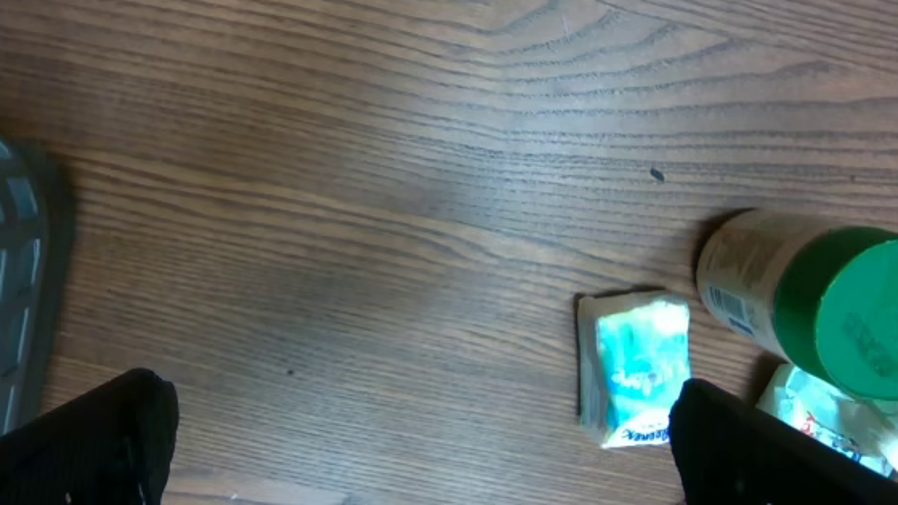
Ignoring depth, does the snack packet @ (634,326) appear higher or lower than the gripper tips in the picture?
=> Higher
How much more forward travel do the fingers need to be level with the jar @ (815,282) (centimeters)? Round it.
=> 10 cm
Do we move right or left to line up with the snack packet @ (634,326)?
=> Right
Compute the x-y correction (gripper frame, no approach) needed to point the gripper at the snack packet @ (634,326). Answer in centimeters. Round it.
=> Right by 10 cm, down by 8 cm
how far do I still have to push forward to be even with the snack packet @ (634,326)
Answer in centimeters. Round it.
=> 13 cm
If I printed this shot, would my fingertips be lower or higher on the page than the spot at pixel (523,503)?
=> Higher
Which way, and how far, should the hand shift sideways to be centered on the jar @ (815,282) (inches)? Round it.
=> Right by 6 in
